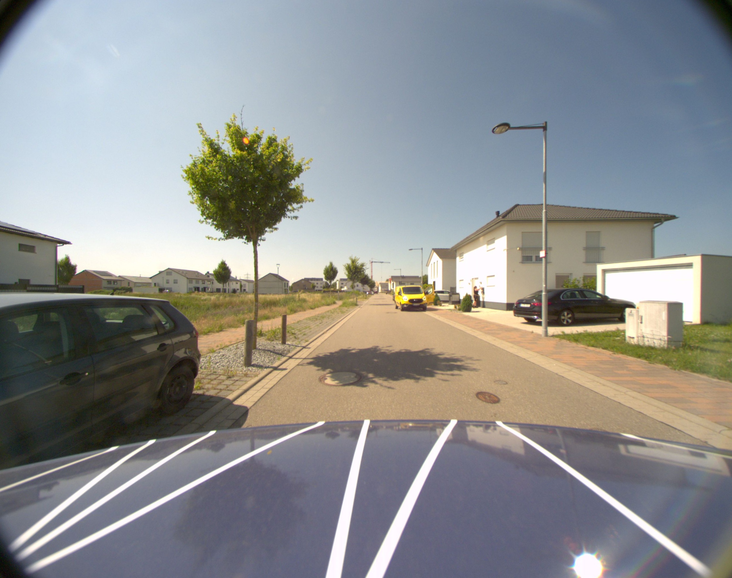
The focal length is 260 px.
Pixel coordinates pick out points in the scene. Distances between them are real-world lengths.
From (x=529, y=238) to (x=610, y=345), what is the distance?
1164 cm

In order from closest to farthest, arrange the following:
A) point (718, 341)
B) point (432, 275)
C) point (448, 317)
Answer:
point (718, 341), point (448, 317), point (432, 275)

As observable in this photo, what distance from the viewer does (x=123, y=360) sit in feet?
9.42

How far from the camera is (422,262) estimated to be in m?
29.7

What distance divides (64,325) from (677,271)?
16.5 meters

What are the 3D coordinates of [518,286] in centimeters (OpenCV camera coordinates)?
(962, -33, 1641)

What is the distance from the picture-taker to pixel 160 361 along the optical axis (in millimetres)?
2944

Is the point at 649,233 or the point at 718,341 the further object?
the point at 649,233

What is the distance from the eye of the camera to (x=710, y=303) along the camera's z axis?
9421 mm

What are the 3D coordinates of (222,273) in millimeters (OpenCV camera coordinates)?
(-19834, -2460, 35115)

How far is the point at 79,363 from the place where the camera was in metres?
2.27

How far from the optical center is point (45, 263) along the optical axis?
23658 millimetres

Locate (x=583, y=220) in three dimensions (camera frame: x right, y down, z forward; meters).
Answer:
(13.08, -4.29, 15.53)

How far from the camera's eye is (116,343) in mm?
2821

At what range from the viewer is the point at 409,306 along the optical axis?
62.0ft

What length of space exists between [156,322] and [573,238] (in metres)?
20.7

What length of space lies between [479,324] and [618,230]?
41.2 ft

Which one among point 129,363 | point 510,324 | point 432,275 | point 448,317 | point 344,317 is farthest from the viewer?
point 432,275

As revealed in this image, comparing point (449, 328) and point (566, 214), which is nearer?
point (449, 328)

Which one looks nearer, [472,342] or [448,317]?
[472,342]

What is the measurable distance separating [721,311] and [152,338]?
56.2ft

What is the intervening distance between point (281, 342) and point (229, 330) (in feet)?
10.9

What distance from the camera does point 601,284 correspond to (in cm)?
1230
